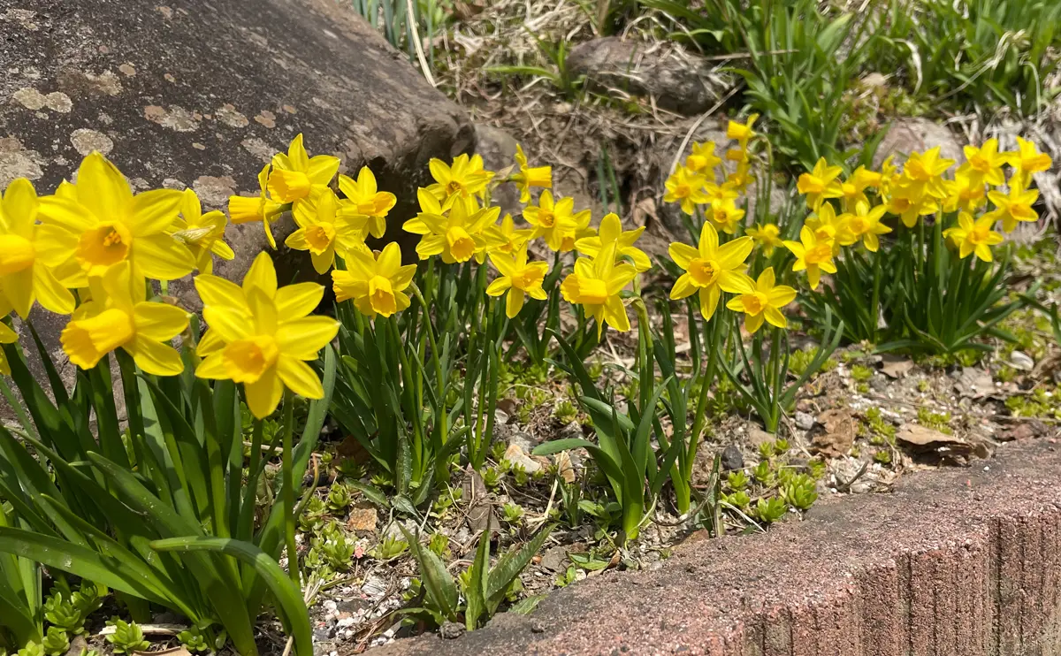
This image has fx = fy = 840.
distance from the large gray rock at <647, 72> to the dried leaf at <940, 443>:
64 centimeters
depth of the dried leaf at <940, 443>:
61 centimeters
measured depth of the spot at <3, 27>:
56 centimeters
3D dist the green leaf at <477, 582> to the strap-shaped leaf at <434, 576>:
2 centimeters
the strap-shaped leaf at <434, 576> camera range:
41 centimeters
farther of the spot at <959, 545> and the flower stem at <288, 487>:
The spot at <959, 545>
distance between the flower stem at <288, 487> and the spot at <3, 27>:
41 centimeters
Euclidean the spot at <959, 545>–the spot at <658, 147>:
67 centimeters
